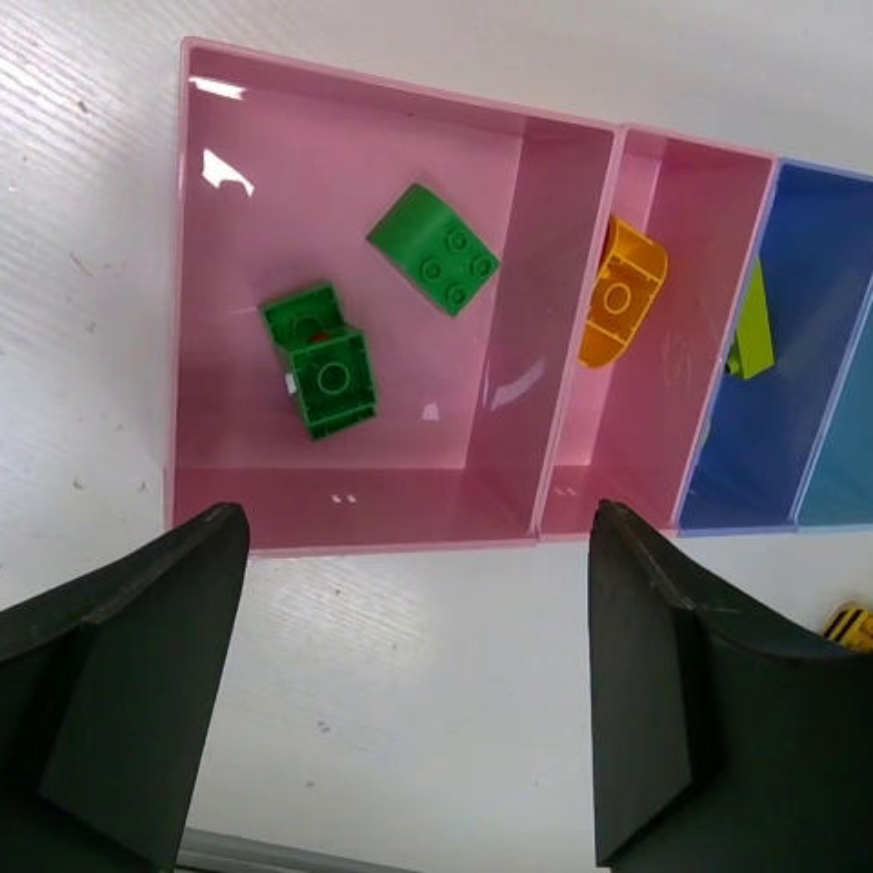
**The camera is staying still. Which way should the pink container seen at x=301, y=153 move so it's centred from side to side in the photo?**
right

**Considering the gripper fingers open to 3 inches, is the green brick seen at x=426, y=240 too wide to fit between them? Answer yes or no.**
no

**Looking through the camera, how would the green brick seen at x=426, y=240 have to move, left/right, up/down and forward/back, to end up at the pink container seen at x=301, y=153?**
2.0 inches left, 1.3 inches up, 0.4 inches back

